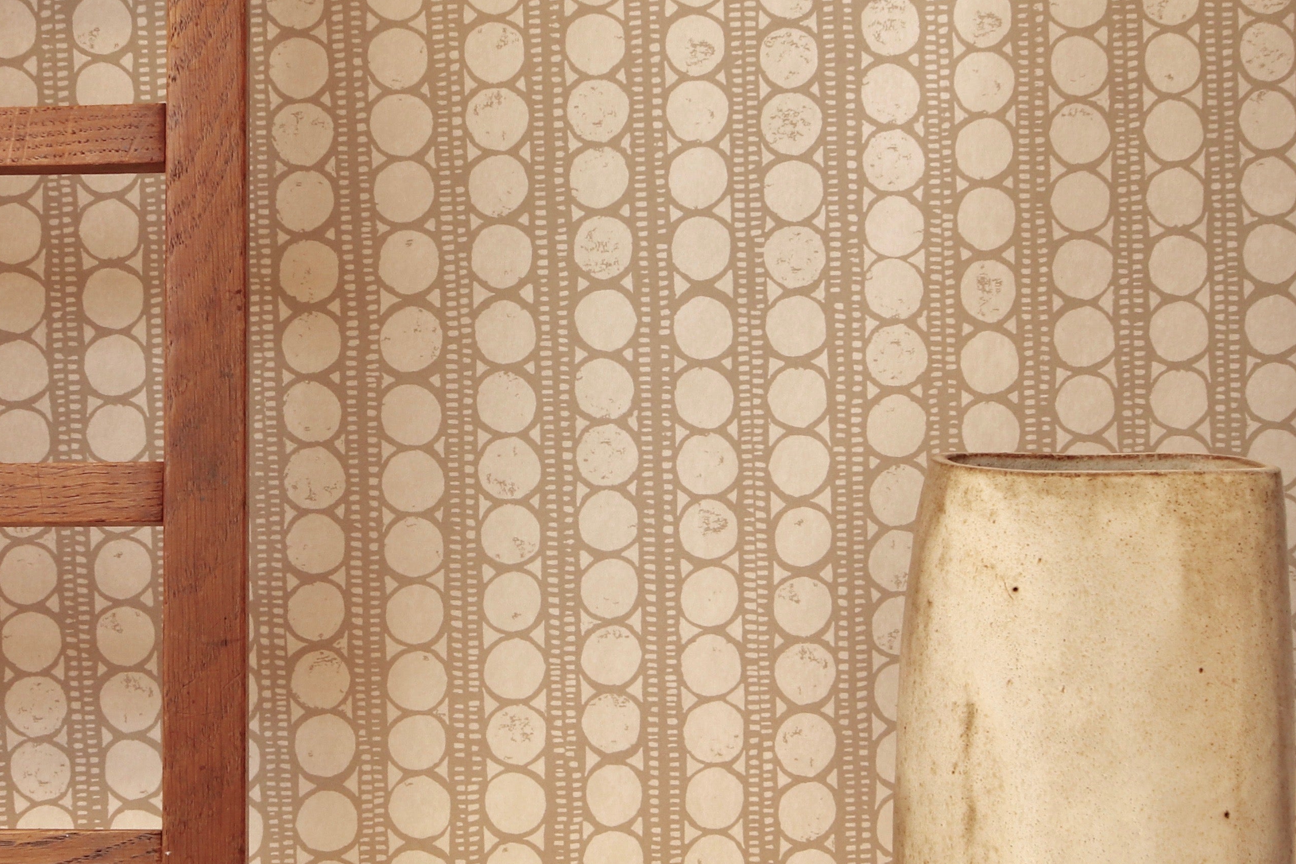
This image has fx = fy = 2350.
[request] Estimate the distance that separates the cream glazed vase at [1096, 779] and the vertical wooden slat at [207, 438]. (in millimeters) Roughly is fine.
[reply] ~383 mm
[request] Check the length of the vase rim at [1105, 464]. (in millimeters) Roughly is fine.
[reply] ~142 mm
